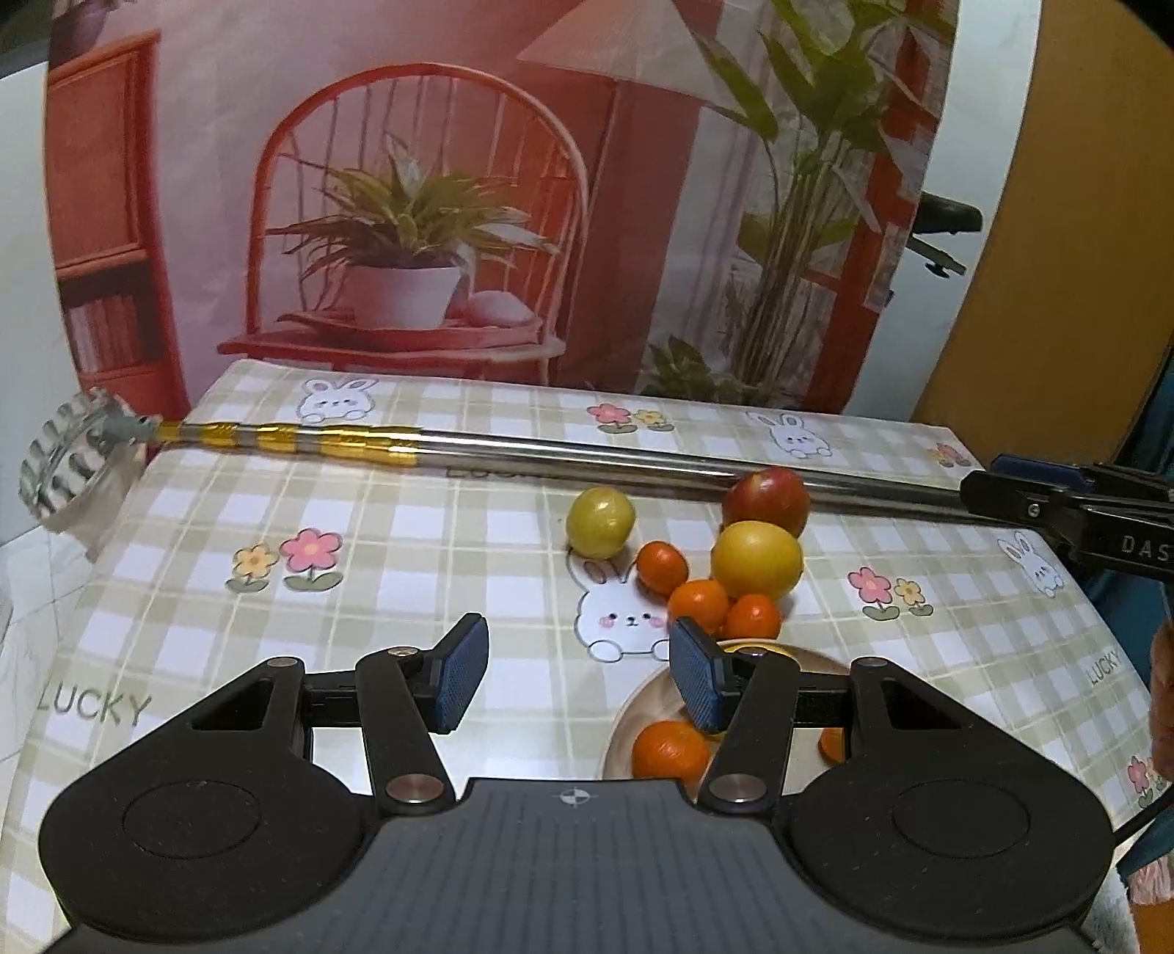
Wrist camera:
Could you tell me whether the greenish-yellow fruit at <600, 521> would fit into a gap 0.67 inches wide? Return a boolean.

False

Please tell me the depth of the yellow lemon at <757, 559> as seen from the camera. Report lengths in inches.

Its depth is about 12.4 inches.

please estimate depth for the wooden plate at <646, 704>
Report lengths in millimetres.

255 millimetres from the camera.

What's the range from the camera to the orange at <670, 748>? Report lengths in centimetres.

I'd say 22.3 centimetres.

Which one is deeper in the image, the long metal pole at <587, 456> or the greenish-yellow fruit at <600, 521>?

Farther: the long metal pole

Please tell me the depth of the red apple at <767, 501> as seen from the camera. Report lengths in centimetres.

Its depth is about 35.5 centimetres.

